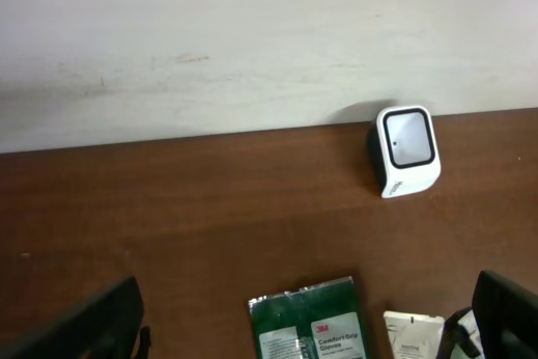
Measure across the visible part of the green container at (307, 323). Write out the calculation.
True size ~ 13.9 cm
Opposite edges: (255, 338), (361, 317)
Size in pixels = sqrt((361 - 255)**2 + (338 - 317)**2) = 108 px
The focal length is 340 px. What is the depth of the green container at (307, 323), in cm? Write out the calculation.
Distance from the camera = focal length * true size / size in pixels = 340 * 13.9 / 108 = 43.8 cm
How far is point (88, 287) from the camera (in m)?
0.43
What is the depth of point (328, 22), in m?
0.37
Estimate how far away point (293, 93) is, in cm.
48.3
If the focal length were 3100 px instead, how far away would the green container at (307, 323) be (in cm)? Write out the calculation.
Distance from the camera = focal length * true size / size in pixels = 3100 * 13.9 / 108 = 399.0 cm
